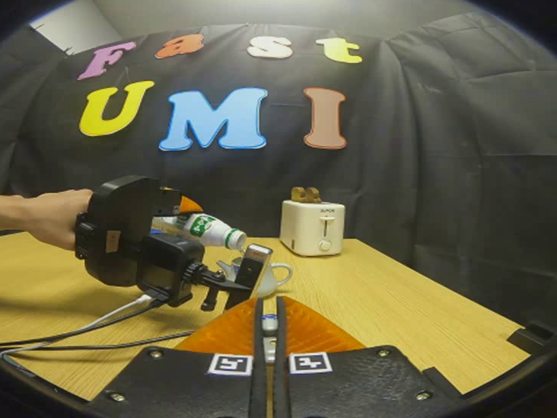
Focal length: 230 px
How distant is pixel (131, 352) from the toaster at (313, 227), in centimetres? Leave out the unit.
50.2
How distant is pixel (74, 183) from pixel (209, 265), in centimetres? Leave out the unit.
68.6
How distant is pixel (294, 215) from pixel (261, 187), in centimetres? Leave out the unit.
20.0
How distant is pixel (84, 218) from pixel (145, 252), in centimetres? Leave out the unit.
7.6
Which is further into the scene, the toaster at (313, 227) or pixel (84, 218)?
toaster at (313, 227)
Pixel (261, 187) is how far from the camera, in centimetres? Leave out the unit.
76.6
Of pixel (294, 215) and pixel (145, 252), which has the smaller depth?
pixel (145, 252)
